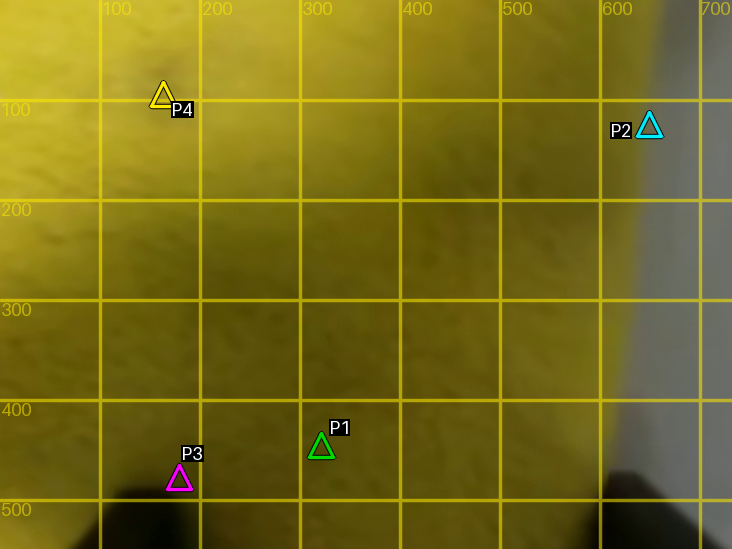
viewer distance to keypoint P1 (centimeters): 10.3
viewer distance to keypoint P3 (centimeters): 10.4
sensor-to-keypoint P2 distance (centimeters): 10.2
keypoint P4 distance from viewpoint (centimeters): 10.0
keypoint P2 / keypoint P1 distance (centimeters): 4.3
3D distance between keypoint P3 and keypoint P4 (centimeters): 3.7
